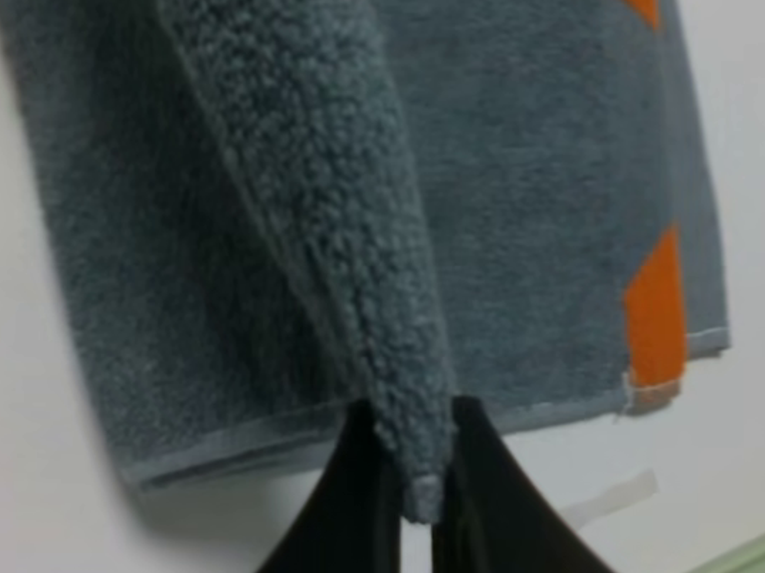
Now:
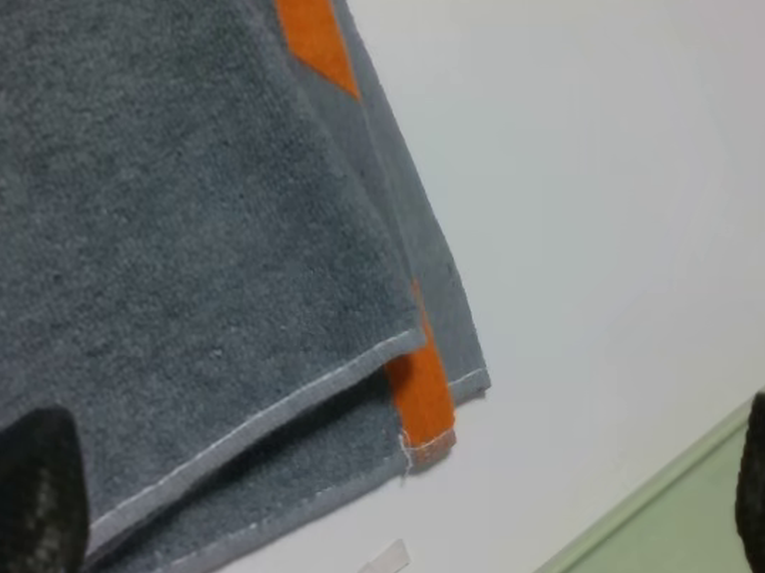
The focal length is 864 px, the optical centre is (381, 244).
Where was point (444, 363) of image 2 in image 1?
[685, 313]
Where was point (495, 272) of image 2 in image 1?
[759, 234]
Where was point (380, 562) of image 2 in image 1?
[581, 486]
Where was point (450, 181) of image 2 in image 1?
[731, 131]
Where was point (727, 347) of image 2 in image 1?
out of view
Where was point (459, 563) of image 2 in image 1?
[658, 510]
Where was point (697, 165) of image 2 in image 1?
out of view
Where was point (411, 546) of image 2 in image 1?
[614, 480]
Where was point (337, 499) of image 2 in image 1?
[552, 416]
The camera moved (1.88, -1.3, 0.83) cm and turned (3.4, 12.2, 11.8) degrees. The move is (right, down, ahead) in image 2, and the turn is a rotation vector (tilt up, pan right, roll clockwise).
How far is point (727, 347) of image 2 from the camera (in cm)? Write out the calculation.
Match in image 1: out of view, so can't triangulate
Estimated depth ≈ 31.4 cm
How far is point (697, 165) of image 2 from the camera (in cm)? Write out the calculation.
Match in image 1: out of view, so can't triangulate
Estimated depth ≈ 32.2 cm
